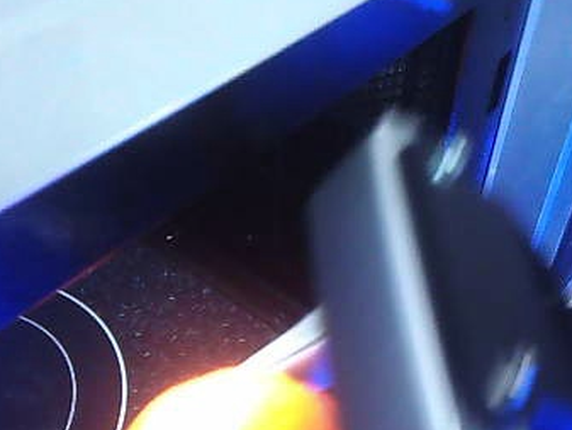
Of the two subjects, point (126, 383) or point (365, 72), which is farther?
point (126, 383)

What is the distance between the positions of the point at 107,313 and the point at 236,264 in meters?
0.067

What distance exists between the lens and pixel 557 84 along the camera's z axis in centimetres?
26.9

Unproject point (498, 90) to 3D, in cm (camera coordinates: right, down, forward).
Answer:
(7.6, -4.5, 27.4)

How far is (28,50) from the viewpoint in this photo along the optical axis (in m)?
0.141

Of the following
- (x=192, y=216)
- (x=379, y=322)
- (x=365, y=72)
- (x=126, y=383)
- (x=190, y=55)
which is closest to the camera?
(x=379, y=322)

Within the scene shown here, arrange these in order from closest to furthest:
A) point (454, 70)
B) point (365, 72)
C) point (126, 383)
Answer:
1. point (365, 72)
2. point (454, 70)
3. point (126, 383)

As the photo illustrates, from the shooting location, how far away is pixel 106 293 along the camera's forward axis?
38.7 cm

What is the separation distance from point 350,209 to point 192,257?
0.901 feet

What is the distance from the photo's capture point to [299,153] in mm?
314

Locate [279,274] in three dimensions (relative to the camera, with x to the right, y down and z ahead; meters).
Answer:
(-0.003, 0.029, 0.375)

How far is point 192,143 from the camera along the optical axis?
142 mm

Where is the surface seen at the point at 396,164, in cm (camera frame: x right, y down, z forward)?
(1.9, -0.9, 13.1)

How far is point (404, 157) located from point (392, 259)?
22 mm

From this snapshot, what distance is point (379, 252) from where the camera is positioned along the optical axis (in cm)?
12.4

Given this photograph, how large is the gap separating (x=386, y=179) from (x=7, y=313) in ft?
0.213

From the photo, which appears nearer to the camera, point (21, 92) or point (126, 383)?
point (21, 92)

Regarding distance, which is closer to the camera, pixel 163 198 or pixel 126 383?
pixel 163 198

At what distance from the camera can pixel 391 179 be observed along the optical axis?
129 millimetres

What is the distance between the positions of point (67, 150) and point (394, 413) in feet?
0.211

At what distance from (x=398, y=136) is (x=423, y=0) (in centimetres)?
6.7

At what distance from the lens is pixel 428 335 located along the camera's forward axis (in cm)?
11.5

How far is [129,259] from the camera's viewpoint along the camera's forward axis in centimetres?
40.2
